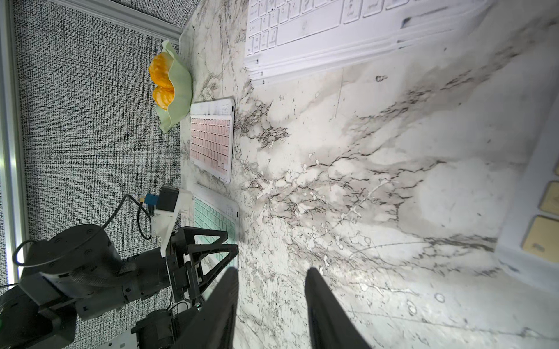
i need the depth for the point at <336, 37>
16.5cm.
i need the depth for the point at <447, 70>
12.6cm.
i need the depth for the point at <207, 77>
46.2cm.
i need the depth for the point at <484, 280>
11.6cm.
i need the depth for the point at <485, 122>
11.4cm.
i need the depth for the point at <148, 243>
72.5cm.
